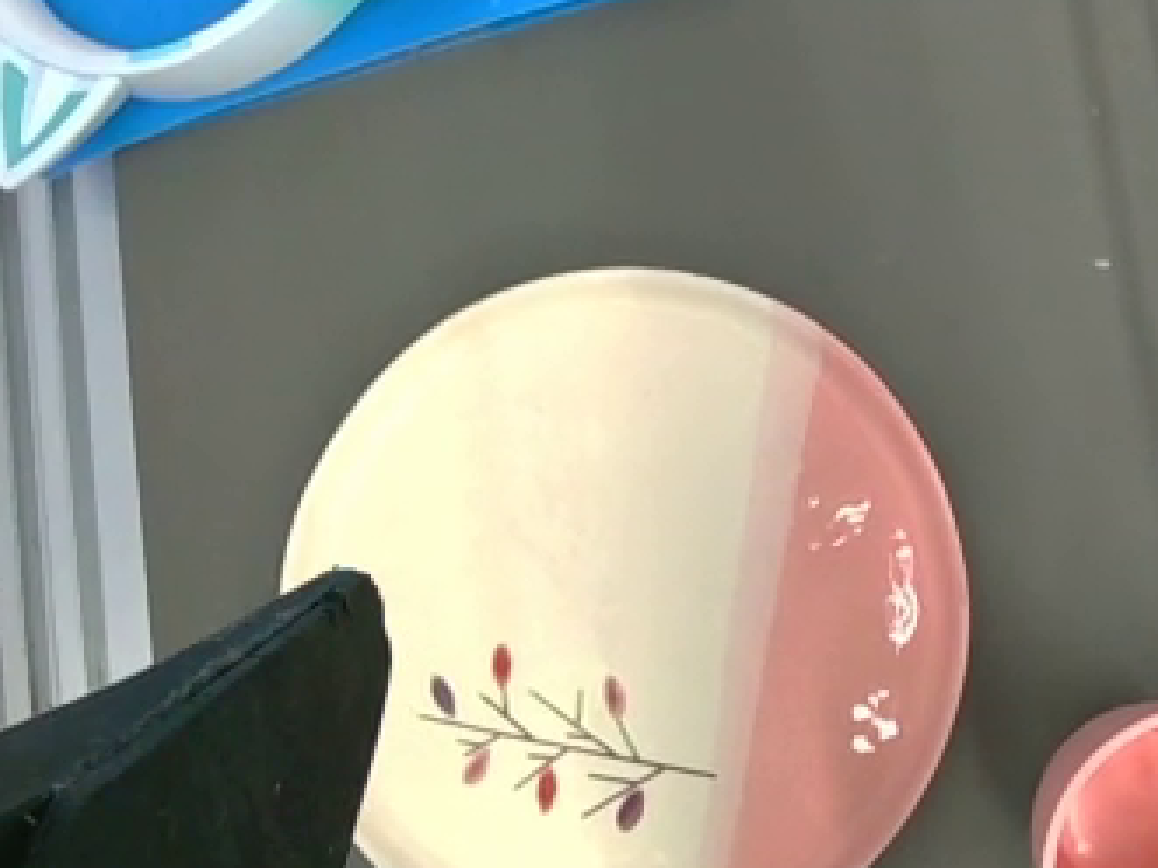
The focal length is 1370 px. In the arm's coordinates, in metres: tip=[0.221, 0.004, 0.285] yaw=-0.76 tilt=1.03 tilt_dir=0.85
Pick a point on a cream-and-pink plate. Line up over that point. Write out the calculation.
Cream-and-pink plate: pixel (645, 512)
Going straight down, the gripper lands at: (854, 630)
Gap right in the image ≈ -0.064 m
Gap up in the image ≈ 0.036 m
Image right, in the arm's axes = (cos(yaw), sin(yaw)) = (cos(-0.76), sin(-0.76)) = (0.725, -0.689)
Image up, in the arm's axes = (-sin(yaw), cos(yaw)) = (0.689, 0.725)
Move = gap right × image right + gap up × image up = -0.064 × (0.725, -0.689) + 0.036 × (0.689, 0.725) = (-0.022, 0.070) m
Target = tip + move = (0.221, 0.004) + (-0.022, 0.070) = (0.199, 0.074) m
Length of the move = √((-0.022)² + 0.070²) = 0.073 m
Already lined up (within 0.02 m)? 0.073 ≥ 0.02, so no
